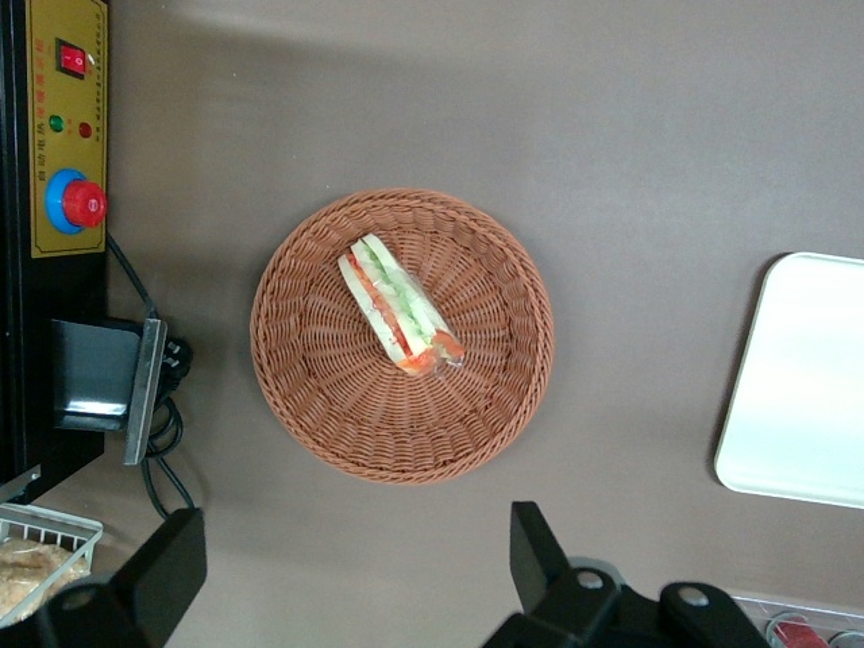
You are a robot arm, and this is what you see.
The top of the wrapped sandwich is 12.4 cm above the tabletop.
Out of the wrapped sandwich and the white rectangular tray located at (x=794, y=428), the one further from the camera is the white rectangular tray.
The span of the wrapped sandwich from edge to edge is 5.5 cm.
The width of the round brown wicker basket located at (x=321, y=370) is 28.9 cm.
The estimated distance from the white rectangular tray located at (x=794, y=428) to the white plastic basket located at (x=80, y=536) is 80.4 cm.
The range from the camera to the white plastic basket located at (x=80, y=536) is 59.3 cm.
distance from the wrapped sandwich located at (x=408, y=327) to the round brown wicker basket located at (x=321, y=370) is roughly 15.6 cm
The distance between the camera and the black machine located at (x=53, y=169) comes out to 44.9 cm.
